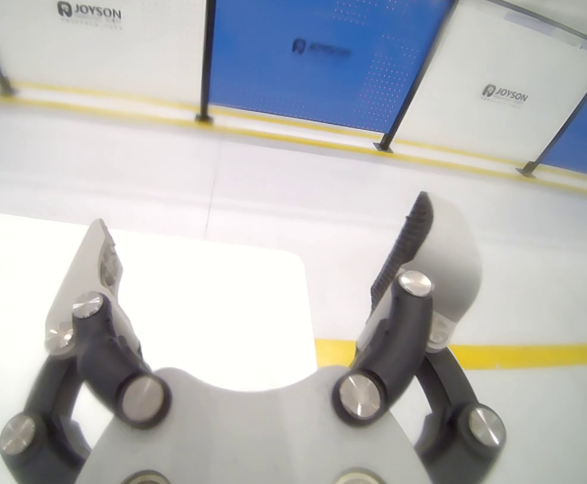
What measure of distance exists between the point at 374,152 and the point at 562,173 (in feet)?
6.41

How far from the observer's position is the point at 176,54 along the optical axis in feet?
5.50

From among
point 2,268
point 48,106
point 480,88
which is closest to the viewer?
point 2,268

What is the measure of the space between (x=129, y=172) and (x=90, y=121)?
612 mm

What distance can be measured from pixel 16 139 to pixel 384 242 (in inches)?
85.10

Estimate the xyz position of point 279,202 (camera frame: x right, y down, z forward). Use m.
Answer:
(-0.082, -0.219, 1.566)

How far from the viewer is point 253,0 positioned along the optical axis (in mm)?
1513

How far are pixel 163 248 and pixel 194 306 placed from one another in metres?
0.12

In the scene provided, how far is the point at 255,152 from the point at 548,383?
1822mm

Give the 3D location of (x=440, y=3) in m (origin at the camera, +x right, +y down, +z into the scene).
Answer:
(0.933, -1.471, 1.639)

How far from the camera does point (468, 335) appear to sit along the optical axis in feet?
4.32

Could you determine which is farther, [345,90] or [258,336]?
[345,90]

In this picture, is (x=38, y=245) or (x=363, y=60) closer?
(x=38, y=245)

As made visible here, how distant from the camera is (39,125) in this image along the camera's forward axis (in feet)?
4.92

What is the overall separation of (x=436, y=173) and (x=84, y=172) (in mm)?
2307

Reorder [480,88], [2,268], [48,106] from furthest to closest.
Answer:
[480,88], [48,106], [2,268]

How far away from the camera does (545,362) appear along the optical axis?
1.33m

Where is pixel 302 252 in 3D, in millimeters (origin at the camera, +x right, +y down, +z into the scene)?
(37, 45, 1373)

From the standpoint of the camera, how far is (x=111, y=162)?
145.3 cm

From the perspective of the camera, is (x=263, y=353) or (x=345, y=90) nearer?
(x=263, y=353)

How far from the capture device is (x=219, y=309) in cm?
40.6

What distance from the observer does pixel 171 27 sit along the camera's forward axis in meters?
1.56

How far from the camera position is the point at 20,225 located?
39.9cm
